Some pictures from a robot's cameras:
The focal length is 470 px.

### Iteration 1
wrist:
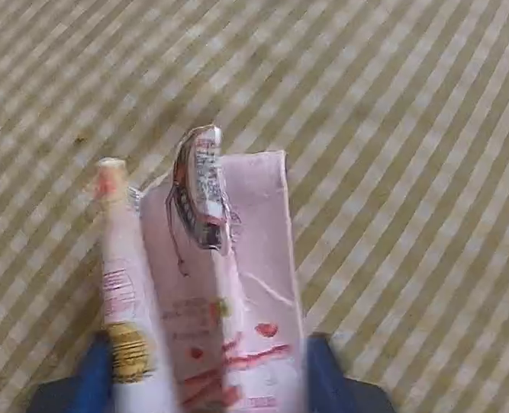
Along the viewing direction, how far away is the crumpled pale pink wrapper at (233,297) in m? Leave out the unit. 0.105
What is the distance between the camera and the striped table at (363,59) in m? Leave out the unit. 0.158
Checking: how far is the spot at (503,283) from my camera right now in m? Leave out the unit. 0.135

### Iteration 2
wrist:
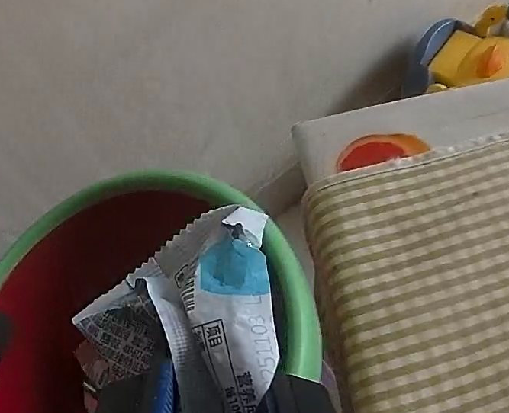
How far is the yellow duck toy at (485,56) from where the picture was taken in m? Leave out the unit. 0.663
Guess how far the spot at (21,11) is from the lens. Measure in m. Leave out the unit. 0.372
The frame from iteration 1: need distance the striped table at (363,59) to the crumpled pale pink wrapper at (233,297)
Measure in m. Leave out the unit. 0.100
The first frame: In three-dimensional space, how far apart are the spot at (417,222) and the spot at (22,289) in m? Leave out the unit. 0.129
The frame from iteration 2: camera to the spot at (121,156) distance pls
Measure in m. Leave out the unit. 0.559
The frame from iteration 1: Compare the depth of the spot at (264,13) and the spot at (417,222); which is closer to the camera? spot at (417,222)
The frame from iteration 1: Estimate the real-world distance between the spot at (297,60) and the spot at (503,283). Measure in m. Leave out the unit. 0.102
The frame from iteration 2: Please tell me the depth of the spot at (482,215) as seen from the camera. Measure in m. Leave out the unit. 0.270
